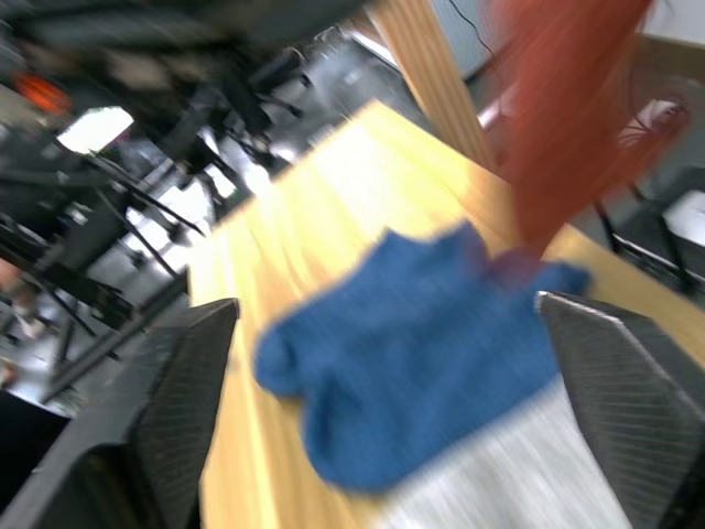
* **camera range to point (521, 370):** 21.5 cm
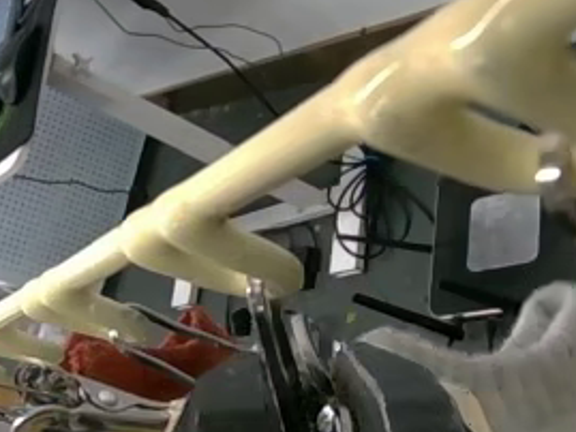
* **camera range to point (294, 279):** 11.6 cm
